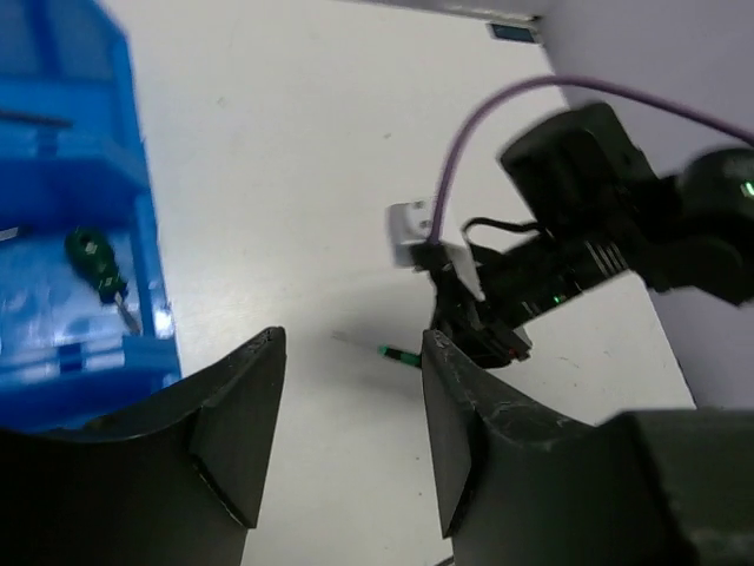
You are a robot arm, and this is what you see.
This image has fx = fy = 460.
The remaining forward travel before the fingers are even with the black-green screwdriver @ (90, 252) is 7.3 inches.
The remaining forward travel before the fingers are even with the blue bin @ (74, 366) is 2.3 inches.
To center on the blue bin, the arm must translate left.
